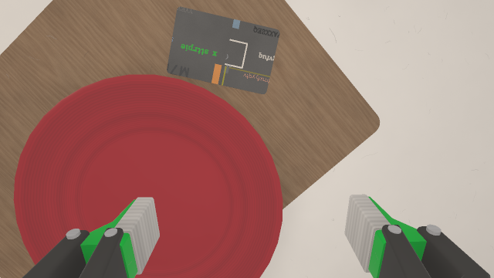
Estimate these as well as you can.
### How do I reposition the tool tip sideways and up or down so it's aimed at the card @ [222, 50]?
0.9in left, 3.2in up.

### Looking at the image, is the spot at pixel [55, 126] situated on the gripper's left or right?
Left.

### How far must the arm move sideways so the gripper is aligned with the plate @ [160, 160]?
3.1in left.

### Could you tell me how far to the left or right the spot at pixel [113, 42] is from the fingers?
4.5in left.

